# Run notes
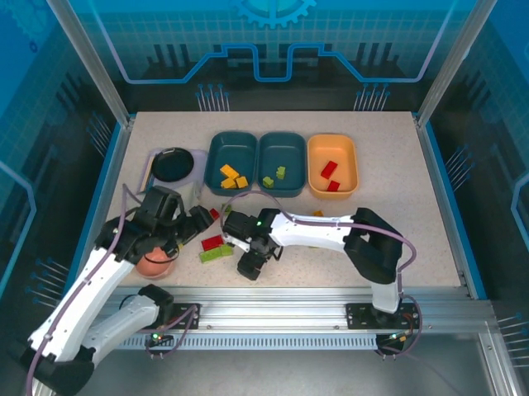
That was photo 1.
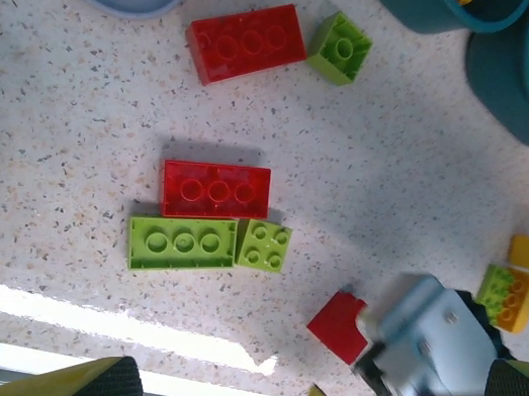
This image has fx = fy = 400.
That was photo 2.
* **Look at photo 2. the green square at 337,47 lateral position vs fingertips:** 0.5 inches to the right
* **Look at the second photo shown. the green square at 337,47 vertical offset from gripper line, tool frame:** 2.6 inches up
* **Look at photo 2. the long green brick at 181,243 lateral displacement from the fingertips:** 3.2 inches to the left
